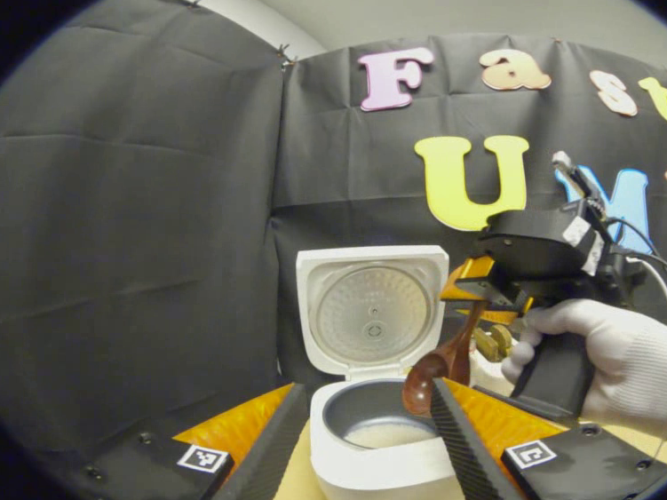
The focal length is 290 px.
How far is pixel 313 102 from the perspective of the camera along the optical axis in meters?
1.003

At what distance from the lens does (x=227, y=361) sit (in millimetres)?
792

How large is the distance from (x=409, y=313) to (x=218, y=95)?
0.953m

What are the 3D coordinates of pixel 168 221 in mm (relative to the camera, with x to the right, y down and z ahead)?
(-449, -89, 672)

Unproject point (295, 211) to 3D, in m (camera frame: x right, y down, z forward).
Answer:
(-0.139, -0.156, 1.006)

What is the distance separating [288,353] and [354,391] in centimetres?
68.4

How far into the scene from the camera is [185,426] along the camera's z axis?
1.971 feet

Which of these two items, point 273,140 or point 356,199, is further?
point 273,140

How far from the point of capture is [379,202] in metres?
0.888

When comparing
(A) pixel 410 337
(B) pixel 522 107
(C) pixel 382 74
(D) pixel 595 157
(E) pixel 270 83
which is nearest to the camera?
(A) pixel 410 337

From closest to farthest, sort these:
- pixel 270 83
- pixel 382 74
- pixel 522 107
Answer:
1. pixel 522 107
2. pixel 382 74
3. pixel 270 83

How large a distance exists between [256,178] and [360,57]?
740 mm

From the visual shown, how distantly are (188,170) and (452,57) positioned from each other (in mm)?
1033

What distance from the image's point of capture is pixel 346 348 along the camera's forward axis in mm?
495

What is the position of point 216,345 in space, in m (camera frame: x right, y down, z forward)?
(-0.365, 0.323, 0.771)

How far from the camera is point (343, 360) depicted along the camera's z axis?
1.645 ft

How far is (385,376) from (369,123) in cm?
89.5

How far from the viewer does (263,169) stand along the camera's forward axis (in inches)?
38.67

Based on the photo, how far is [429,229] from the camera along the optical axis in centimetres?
82.5

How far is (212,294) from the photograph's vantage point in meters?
0.788

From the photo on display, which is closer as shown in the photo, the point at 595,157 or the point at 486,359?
the point at 486,359

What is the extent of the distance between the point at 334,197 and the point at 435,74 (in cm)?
66.0

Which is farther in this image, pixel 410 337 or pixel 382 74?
pixel 382 74
